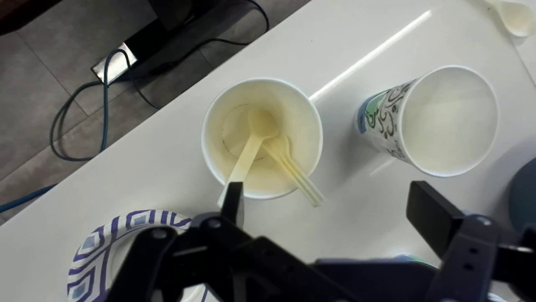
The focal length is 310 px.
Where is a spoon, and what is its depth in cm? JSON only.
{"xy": [263, 125], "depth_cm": 31.7}
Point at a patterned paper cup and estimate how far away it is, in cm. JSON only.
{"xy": [427, 121], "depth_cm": 31.5}
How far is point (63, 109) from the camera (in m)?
1.047
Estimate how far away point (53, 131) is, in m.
1.053
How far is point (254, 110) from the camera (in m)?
0.316
